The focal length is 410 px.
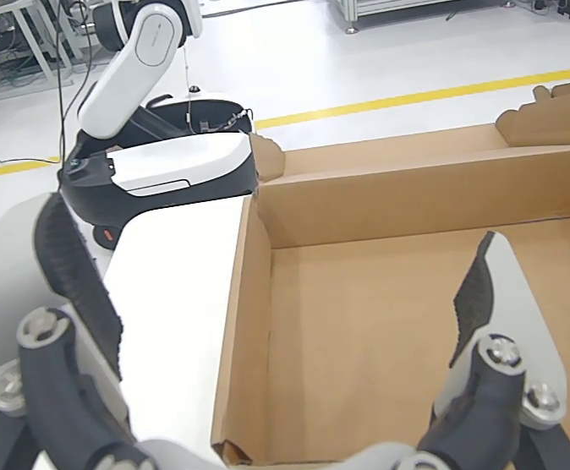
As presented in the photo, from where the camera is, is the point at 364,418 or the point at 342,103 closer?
the point at 364,418

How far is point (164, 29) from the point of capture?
3.804 feet

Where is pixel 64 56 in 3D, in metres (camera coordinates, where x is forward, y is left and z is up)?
(3.170, 1.827, 1.480)

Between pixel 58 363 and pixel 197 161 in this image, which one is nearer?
pixel 58 363

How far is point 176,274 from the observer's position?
1.303ft

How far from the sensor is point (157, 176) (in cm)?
126.5

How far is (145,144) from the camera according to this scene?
1450 mm

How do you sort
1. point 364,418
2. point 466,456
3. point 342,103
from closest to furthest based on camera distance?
point 466,456
point 364,418
point 342,103

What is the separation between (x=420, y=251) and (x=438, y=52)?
247.7 cm

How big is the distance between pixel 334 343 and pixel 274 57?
2764mm

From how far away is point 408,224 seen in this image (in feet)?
1.234

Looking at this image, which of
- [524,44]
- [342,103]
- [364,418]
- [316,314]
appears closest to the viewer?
[364,418]

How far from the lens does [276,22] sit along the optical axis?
324.9 centimetres

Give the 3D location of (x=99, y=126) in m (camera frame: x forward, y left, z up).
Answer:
(1.336, 0.635, 0.371)

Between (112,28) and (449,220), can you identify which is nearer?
(449,220)

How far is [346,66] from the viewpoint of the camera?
2.476m

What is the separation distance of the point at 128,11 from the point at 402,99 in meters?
1.448

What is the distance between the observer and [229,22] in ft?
11.272

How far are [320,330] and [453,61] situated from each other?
246.3 centimetres

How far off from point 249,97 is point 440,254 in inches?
86.78

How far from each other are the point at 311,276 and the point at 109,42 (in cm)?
120.5

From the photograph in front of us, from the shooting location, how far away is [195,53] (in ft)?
9.890

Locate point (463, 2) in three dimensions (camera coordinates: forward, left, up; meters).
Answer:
(2.978, -1.361, 1.768)
